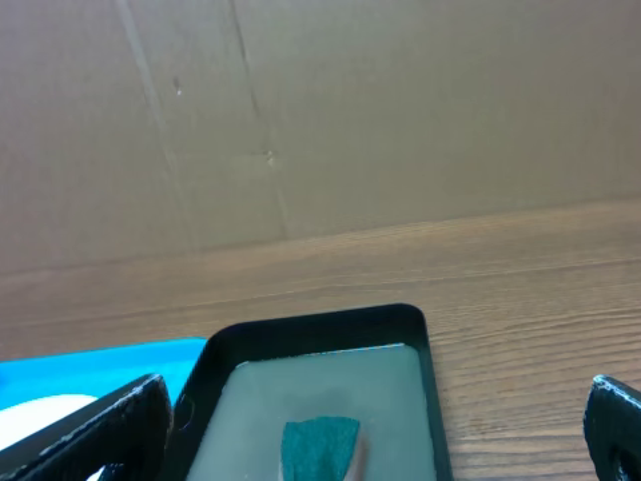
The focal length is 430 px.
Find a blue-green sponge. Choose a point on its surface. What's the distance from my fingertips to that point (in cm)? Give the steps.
Where the fingertips would meet: at (374, 398), depth: about 9.5 cm
Blue-green sponge: at (319, 448), depth: about 26.5 cm
Ahead = object depth - fingertip depth = 26.5 - 9.5 = 17.0 cm
Right of the fingertips: about -3.4 cm
Down from the fingertips: about 9.4 cm
Total distance = sqrt(ahead^2 + right^2 + down^2) = sqrt(17.0^2 + (-3.4)^2 + 9.4^2) = 19.7 cm
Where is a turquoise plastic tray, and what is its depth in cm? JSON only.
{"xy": [99, 360], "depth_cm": 41.7}
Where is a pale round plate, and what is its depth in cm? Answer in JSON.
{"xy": [12, 417], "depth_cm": 34.7}
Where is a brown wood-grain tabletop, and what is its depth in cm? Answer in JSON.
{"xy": [593, 289], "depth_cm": 42.8}
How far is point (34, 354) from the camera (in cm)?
46.7
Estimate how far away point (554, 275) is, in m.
0.460
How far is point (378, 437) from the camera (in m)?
0.302
